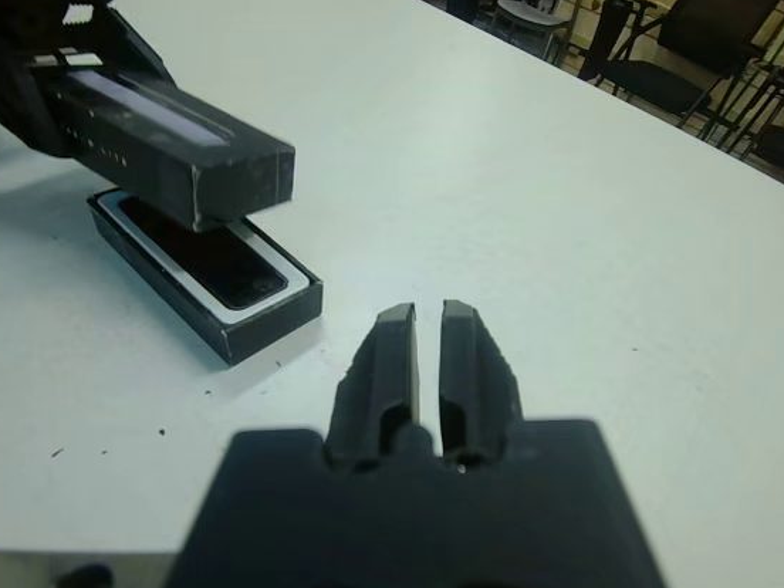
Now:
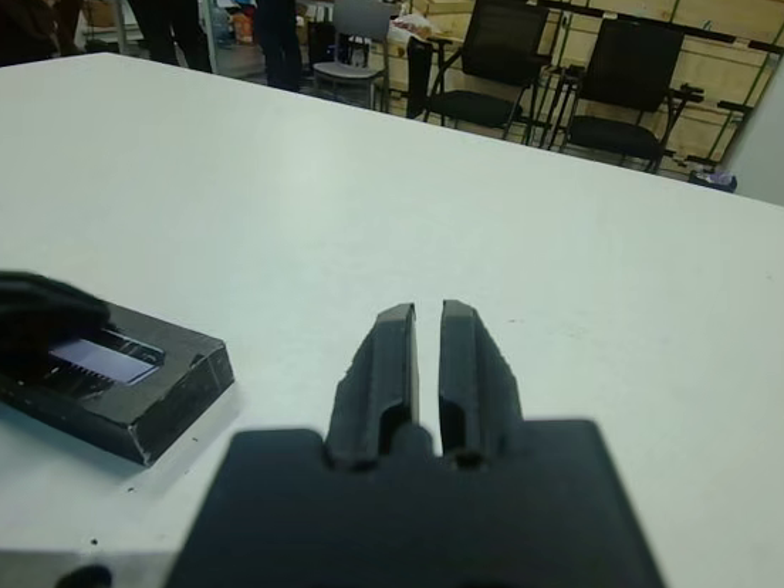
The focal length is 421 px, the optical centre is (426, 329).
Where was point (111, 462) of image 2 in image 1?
[200, 349]
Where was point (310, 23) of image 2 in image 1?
out of view
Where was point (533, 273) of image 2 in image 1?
[666, 296]
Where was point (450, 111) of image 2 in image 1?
[627, 82]
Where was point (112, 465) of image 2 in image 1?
[201, 353]
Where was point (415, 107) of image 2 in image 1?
[590, 69]
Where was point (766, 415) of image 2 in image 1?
out of view
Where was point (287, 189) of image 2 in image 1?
[433, 128]
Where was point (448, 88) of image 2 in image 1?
[633, 57]
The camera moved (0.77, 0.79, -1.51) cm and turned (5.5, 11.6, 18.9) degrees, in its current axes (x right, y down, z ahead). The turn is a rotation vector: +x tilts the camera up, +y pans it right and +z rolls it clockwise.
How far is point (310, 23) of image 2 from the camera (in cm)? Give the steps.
In image 1: out of view, so can't triangulate
Depth by eye ≈ 266.3 cm
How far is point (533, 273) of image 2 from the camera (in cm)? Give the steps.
In image 1: (666, 296)
Lens distortion: small
Without the rotation = (666, 296) rotated by (-5.5, -11.6, -18.9) degrees = (549, 281)
Shift in x = 549 - 533 = 16 px
Pixels from centre = 549 - 426 = 123 px
Depth = (focal length · move right - pixels from centre · move ahead) / shift = (421 · 0.77 - 123 · (-1.51)) / 16 = (324.17 - (-185.73)) / 16 = 509.9 / 16 = 31.9 cm
